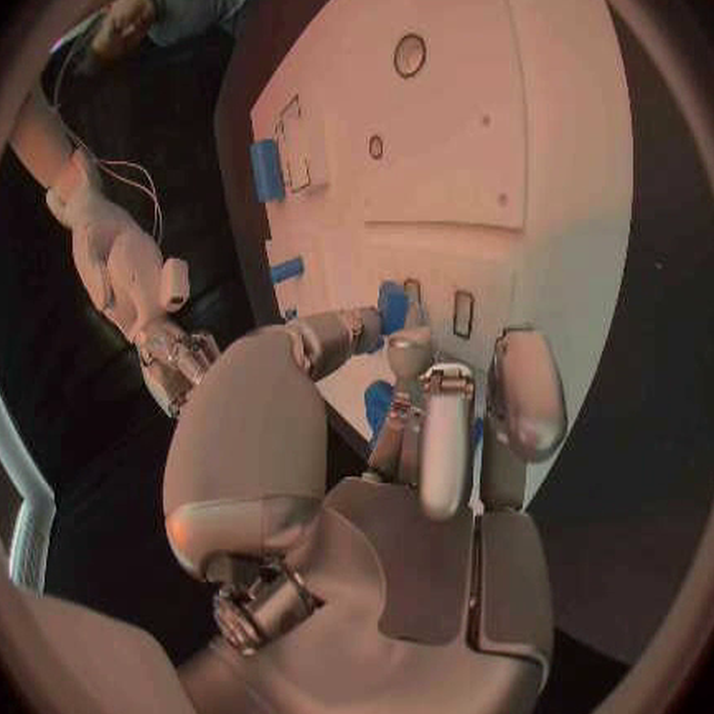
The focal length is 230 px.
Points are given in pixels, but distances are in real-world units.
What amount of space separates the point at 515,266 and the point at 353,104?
13.3cm

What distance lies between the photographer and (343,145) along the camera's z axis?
0.463 feet

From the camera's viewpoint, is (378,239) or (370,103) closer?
(370,103)

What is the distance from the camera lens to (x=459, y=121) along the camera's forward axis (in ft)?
0.26

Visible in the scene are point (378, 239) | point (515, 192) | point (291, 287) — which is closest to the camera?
point (515, 192)

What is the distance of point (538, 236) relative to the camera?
7.9cm

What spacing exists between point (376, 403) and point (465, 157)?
0.580 feet

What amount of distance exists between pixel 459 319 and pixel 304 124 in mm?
170

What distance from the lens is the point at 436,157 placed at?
0.314 feet

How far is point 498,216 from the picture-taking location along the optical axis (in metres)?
0.09

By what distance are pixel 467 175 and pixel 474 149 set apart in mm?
11

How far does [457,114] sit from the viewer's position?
0.08m

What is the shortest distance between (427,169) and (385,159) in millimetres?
32

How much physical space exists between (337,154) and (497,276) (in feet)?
0.46

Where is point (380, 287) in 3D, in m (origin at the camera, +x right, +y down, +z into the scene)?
(0.017, -0.041, 0.164)

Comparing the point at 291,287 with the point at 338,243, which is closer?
the point at 338,243

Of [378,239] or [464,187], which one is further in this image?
[378,239]

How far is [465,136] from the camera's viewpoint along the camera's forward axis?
0.08 meters

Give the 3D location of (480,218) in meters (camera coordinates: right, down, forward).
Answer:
(0.061, -0.054, 0.092)

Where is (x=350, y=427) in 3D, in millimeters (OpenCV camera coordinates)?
(-10, 89, 348)

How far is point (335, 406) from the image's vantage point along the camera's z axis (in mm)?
360

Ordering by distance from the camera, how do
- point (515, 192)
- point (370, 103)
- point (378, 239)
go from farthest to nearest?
point (378, 239) → point (370, 103) → point (515, 192)

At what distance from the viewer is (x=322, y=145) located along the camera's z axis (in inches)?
6.08
